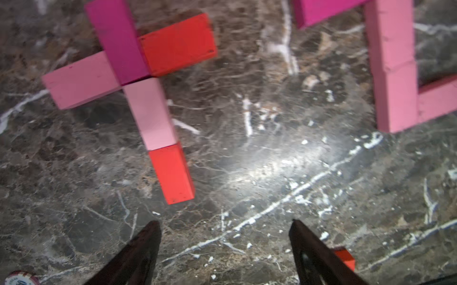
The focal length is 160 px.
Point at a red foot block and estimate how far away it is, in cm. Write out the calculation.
Position in the image: (167, 157)
Edge pixels: (164, 147), (181, 201)
Size in the image = sqrt((181 - 164)^2 + (201 - 147)^2) = 57 px
Physical size: about 5.9 cm
Distance = focal length * physical size / size in the image = 160 * 5.9 / 57 = 16.6 cm
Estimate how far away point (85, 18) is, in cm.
14.1
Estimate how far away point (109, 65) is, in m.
0.140
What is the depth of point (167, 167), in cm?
16.4
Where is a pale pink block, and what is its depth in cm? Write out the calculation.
Position in the image: (143, 92)
Edge pixels: (134, 119), (168, 109)
Size in the image = sqrt((168 - 134)^2 + (119 - 109)^2) = 35 px
Physical size: about 3.2 cm
Distance = focal length * physical size / size in the image = 160 * 3.2 / 35 = 14.6 cm
